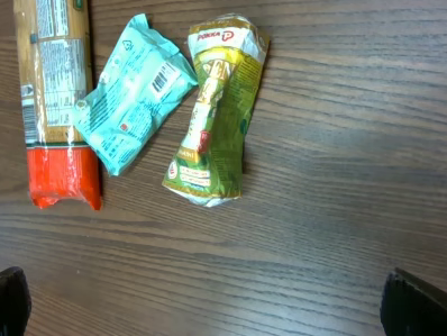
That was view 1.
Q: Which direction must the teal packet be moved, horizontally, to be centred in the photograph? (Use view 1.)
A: right
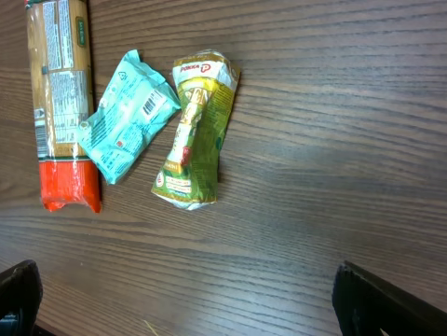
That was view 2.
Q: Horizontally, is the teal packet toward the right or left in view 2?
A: left
